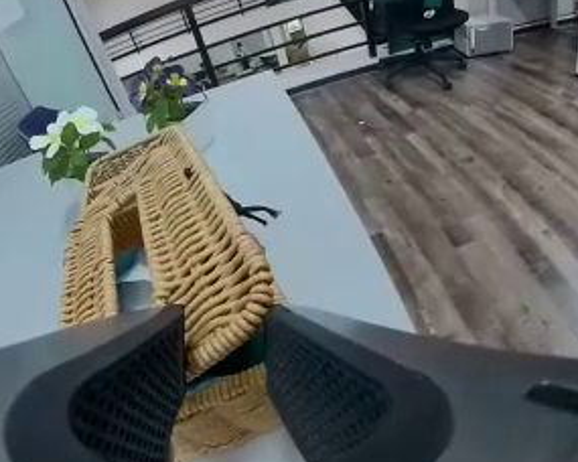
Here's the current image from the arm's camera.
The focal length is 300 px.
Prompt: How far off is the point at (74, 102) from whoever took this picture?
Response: approximately 1390 millimetres

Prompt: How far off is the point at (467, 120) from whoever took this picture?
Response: approximately 1699 millimetres

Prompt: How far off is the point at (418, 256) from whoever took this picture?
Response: approximately 1202 millimetres

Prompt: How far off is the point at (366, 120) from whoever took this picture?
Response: approximately 1920 millimetres

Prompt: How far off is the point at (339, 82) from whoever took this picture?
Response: approximately 2433 millimetres

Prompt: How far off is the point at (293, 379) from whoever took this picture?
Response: approximately 96 millimetres

